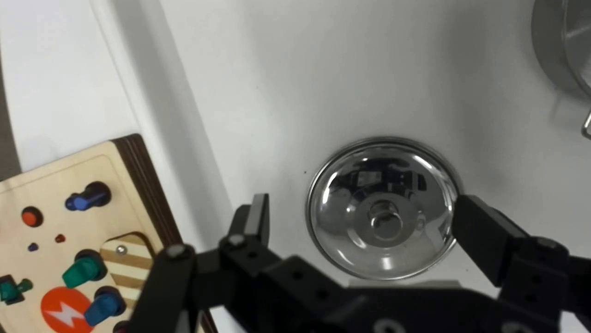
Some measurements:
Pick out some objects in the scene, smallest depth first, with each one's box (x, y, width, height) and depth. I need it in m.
1. stainless steel pot: [531, 0, 60, 139]; 0.168 m
2. silver metal pot lid: [307, 137, 154, 143]; 0.207 m
3. wooden busy board: [0, 135, 181, 198]; 0.221 m

